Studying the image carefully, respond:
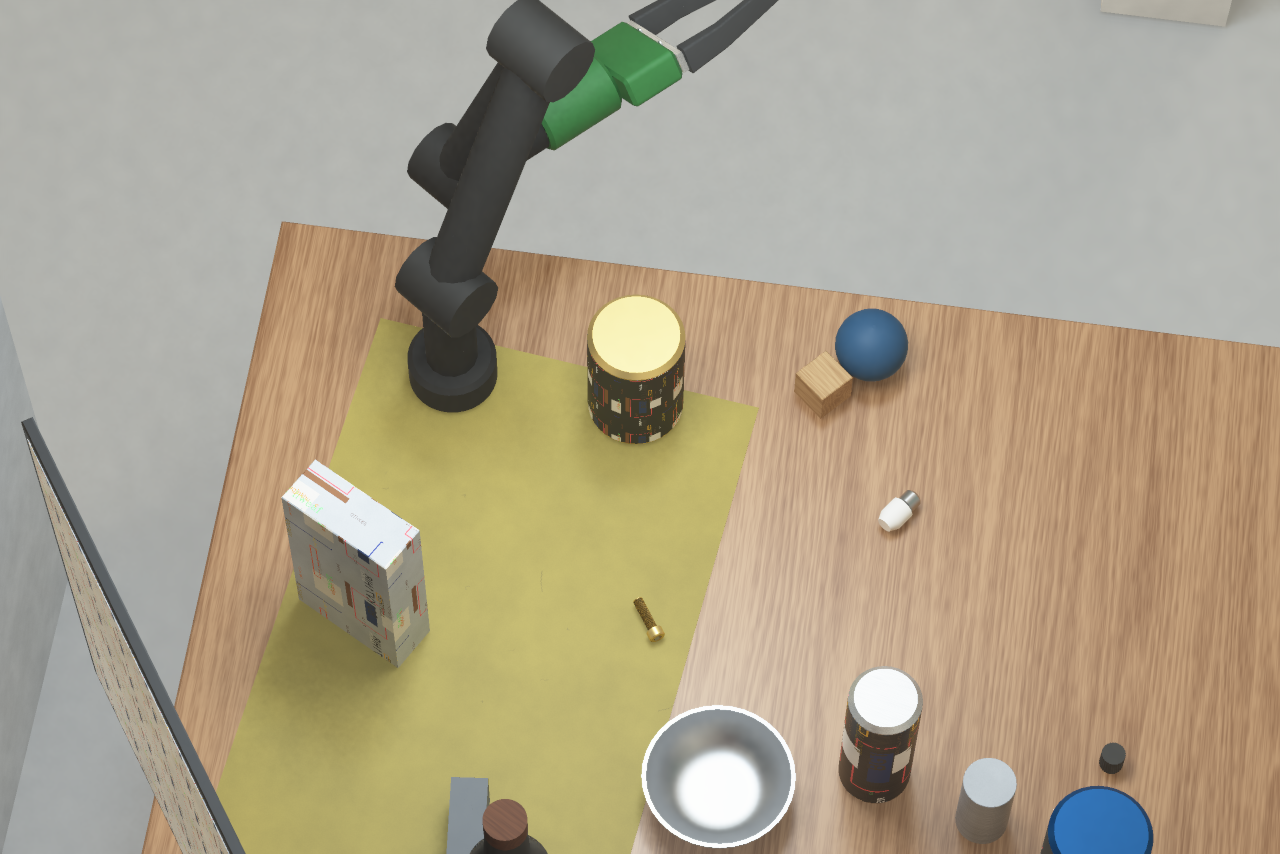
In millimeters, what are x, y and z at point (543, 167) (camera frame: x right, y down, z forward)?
(-99, -266, 3787)

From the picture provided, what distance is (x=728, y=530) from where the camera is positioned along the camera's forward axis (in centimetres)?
281.6

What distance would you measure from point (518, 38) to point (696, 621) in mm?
476

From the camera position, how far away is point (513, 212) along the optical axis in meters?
3.76

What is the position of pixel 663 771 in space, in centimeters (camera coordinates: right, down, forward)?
(1.7, 25.3, 270.6)

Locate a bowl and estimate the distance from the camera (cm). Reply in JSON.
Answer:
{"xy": [718, 776], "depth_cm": 271.4}

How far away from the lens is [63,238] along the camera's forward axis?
374.4cm

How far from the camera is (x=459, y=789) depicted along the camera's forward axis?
8.754ft

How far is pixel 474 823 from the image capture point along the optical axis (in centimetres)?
265.6

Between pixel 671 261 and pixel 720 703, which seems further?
pixel 671 261

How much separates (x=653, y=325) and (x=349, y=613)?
0.31 meters

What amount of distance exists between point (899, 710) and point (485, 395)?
1.496 feet

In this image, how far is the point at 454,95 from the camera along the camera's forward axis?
3.83 m

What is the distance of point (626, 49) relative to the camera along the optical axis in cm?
281.4

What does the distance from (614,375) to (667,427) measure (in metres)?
0.10

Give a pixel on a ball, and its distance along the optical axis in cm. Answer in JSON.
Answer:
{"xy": [871, 345], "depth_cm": 283.2}

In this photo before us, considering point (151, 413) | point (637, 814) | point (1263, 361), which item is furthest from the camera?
point (151, 413)

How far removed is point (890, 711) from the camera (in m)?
2.60

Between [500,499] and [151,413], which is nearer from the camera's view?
[500,499]
